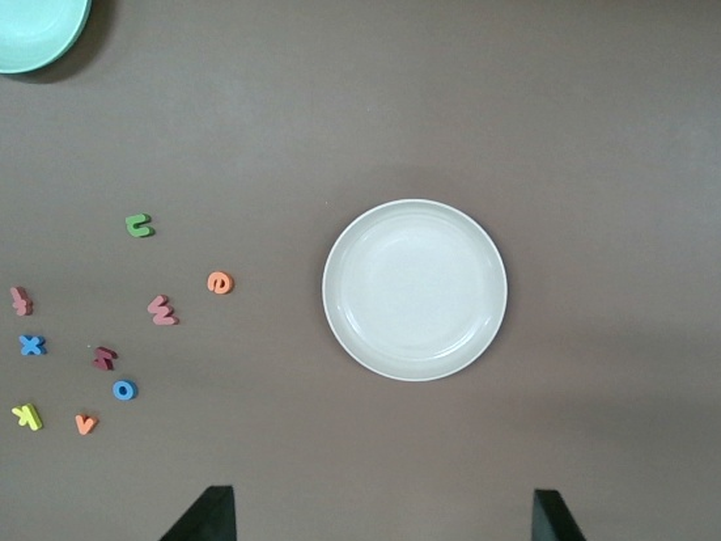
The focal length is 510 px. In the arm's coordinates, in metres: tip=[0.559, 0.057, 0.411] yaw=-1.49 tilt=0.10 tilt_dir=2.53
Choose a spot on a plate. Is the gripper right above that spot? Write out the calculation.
Plate: pixel (414, 278)
Going straight down, the gripper lands at: (432, 299)
Gap right in the picture ≈ -0.019 m
Gap up in the picture ≈ 0.024 m
Picture right, in the arm's axes = (cos(yaw), sin(yaw)) = (cos(-1.49), sin(-1.49)) = (0.081, -0.997)
Picture up, in the arm's axes = (-sin(yaw), cos(yaw)) = (0.997, 0.081)
Move = gap right · picture right + gap up · picture up = -0.019 · (0.081, -0.997) + 0.024 · (0.997, 0.081) = (0.022, 0.021) m
Target = tip + move = (0.559, 0.057) + (0.022, 0.021) = (0.581, 0.078) m
Length of the move = √(0.022² + 0.021²) = 0.030 m
Lined up (within 0.02 m)? 0.030 ≥ 0.02, so no
